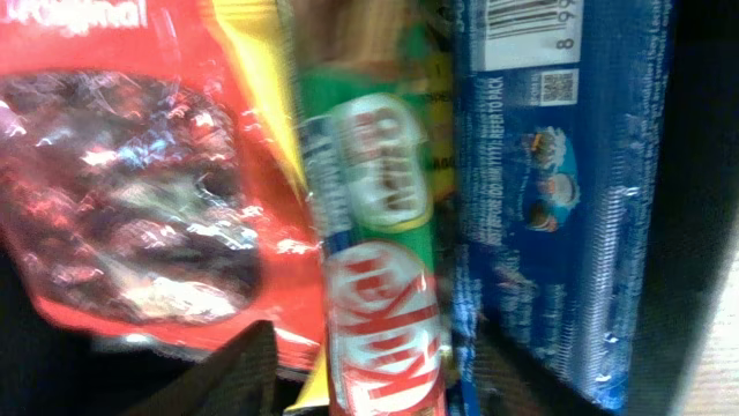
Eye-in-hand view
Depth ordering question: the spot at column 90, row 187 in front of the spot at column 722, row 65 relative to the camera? No
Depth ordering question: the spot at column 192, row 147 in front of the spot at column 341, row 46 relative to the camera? No
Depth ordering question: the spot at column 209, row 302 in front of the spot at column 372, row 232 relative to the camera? No
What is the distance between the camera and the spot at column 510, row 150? About 2.8 inches
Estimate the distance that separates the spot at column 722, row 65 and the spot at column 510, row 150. About 1.5 inches
